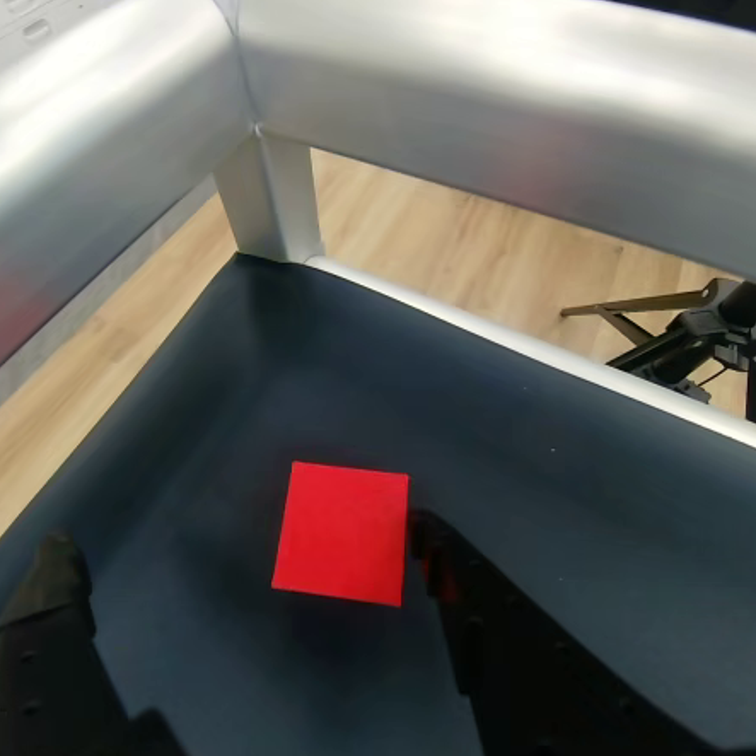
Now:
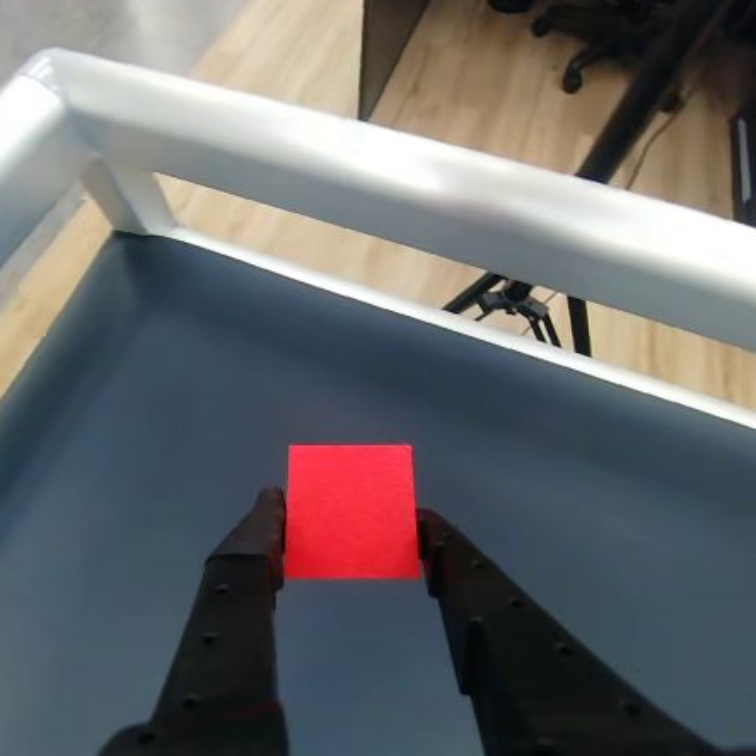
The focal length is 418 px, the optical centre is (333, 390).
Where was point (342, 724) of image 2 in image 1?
out of view
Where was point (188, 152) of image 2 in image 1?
[436, 114]
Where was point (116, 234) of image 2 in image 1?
[241, 258]
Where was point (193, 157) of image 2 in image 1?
[441, 125]
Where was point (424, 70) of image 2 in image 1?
hidden
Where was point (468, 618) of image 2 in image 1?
on the gripper
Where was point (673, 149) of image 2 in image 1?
out of view
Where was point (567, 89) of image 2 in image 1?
hidden
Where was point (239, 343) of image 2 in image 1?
[417, 439]
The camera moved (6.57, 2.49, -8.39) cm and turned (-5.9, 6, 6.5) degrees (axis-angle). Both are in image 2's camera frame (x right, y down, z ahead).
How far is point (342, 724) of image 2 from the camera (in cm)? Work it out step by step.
Same point in image 1: out of view, so can't triangulate
Depth ~ 17.0 cm
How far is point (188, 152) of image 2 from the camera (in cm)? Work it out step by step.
Same point in image 1: (436, 114)
Lens distortion: small
Corrected for the turn = (436, 114) rotated by (5.9, -6, -6.5) degrees = (361, 45)
Disparity in x = 361 - 188 = 173 px
Pixels from centre = 361 - 333 = 28 px
Depth = (focal length * move right - pixels from centre * move ahead) / disparity = (418 * 6.57 - 28 * (-8.39)) / 173 = (2746.26 - (-234.92)) / 173 = 2981.18 / 173 = 17.2 cm
